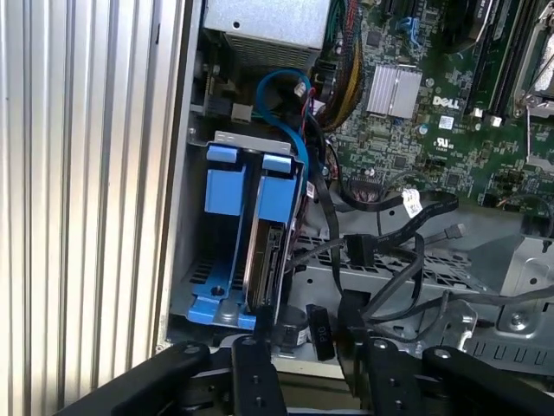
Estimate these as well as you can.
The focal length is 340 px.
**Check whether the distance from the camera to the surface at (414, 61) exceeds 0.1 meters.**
yes

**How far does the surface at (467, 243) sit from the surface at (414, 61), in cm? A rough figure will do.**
20

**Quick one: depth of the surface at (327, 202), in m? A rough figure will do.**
0.24

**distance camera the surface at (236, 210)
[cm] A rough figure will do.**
21

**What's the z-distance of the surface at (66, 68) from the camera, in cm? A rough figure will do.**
33

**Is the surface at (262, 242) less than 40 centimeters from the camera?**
yes

